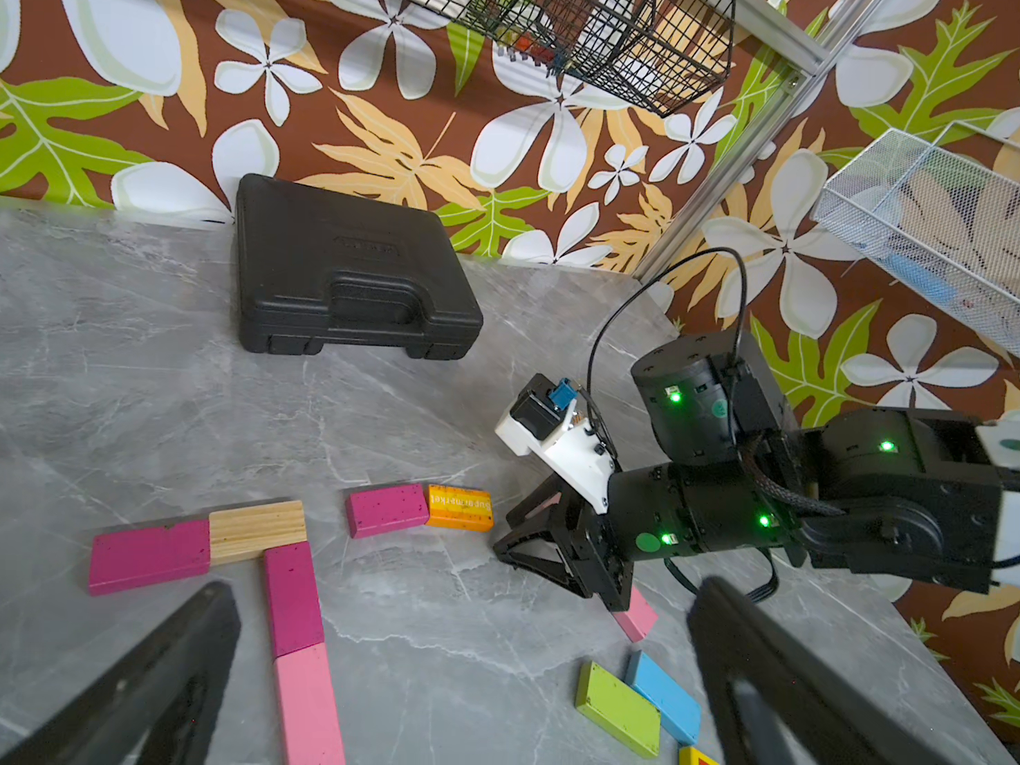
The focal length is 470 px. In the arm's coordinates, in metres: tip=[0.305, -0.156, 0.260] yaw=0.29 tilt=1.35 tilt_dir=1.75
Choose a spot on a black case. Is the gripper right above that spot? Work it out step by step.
Black case: at (348, 272)
Where the gripper would land: below the picture
Gap right in the picture ~ -0.039 m
Gap up in the picture ~ 0.335 m
Picture right, in the arm's axes = (cos(yaw), sin(yaw)) = (cos(0.29), sin(0.29)) = (0.958, 0.286)
Picture up, in the arm's axes = (-sin(yaw), cos(yaw)) = (-0.286, 0.958)
Move = gap right * picture right + gap up * picture up = -0.039 * (0.958, 0.286) + 0.335 * (-0.286, 0.958) = (-0.133, 0.310) m
Goal = tip + move = (0.305, -0.156) + (-0.133, 0.310) = (0.172, 0.154) m
Length of the move = sqrt((-0.133)**2 + 0.310**2) = 0.337 m
Lined up (within 0.02 m)? 0.337 >= 0.02, so no
